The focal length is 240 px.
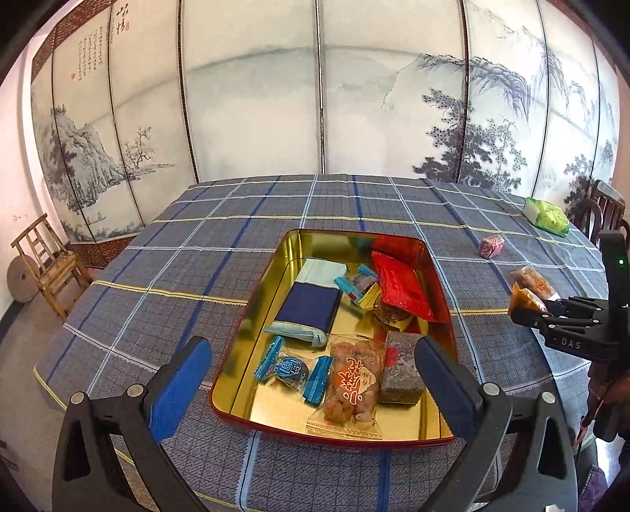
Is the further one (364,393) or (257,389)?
(257,389)

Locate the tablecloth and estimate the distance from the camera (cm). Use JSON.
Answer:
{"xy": [236, 251], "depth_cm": 36.2}

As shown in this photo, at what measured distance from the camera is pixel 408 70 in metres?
0.533

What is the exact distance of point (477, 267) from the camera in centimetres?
31.1

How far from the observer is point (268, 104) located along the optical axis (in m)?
0.658

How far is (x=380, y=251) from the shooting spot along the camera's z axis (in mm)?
304

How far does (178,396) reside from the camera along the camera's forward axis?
0.227 ft

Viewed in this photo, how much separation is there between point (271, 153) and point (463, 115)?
2.284 ft

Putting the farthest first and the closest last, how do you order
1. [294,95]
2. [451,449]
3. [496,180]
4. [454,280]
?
[496,180], [294,95], [454,280], [451,449]

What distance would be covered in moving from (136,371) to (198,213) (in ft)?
1.267

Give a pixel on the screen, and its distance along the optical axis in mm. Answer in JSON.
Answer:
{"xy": [252, 110], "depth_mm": 671}

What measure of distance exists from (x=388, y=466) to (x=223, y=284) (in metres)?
0.277

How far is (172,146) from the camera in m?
0.765

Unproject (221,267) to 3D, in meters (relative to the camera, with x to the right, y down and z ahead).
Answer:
(-0.132, -0.001, 0.331)

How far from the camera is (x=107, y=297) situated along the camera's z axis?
0.281 metres

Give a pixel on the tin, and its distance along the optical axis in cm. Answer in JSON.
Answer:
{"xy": [303, 243], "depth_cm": 31.4}

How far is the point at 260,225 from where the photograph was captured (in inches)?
16.62

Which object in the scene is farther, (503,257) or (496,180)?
(496,180)

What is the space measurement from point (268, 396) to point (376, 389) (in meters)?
0.091

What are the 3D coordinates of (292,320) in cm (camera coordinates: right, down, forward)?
(-2.0, 5.0, 23.2)
